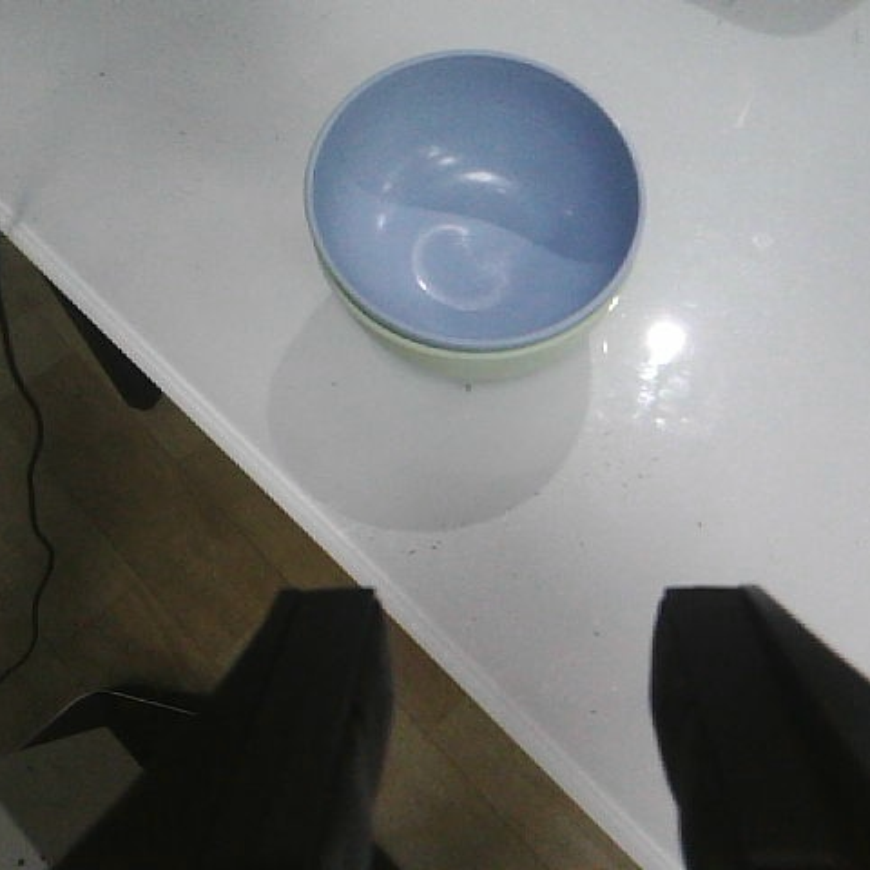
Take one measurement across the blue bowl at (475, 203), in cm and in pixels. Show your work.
Physical size ≈ 13.4 cm
Edge pixels: (307, 202), (640, 202)
Size in the image = 640 - 307 = 333 px
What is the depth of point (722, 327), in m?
0.417
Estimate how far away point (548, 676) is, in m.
0.345
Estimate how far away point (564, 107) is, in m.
0.382
